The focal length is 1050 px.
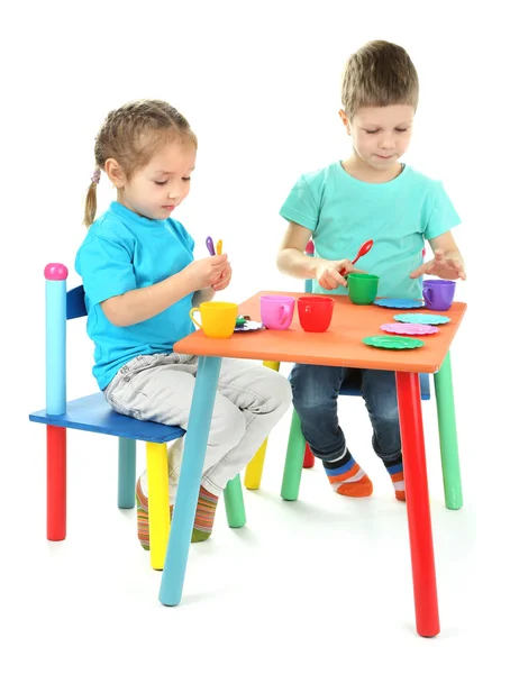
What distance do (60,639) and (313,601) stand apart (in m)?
0.57

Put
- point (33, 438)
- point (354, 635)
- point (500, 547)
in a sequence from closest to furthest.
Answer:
point (354, 635) → point (500, 547) → point (33, 438)

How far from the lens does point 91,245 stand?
248 centimetres

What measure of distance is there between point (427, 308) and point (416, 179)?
0.53 m

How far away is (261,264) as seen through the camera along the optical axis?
441cm

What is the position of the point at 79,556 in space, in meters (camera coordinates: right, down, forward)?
(-0.43, 0.54, 2.59)

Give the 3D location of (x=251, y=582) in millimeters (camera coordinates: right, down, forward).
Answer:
(-9, 575, 2457)

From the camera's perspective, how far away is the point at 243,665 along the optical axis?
2.10 m

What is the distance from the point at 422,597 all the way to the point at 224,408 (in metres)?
0.62

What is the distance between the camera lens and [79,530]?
274cm

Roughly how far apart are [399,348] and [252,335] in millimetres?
330

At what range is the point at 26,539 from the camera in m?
2.69

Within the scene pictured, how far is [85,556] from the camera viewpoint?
8.48ft

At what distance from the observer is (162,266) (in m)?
2.58

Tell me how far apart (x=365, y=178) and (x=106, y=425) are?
1093mm

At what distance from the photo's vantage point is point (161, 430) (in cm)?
239

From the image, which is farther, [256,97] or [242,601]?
[256,97]

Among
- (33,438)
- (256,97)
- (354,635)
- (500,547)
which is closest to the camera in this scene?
(354,635)

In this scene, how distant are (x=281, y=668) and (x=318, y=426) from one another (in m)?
0.89

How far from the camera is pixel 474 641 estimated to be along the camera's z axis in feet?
7.22

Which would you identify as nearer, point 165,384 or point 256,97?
point 165,384

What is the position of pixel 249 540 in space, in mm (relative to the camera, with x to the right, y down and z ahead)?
(-13, 523, 2691)
